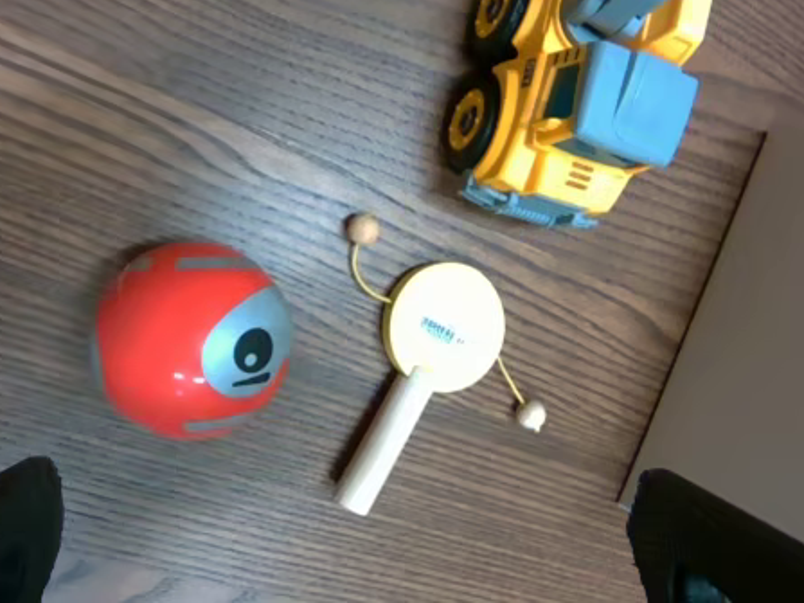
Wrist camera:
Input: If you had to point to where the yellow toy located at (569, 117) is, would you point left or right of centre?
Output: Right
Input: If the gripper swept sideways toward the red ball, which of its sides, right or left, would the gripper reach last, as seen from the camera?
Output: Left
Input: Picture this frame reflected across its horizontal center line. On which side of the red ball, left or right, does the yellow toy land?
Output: Right
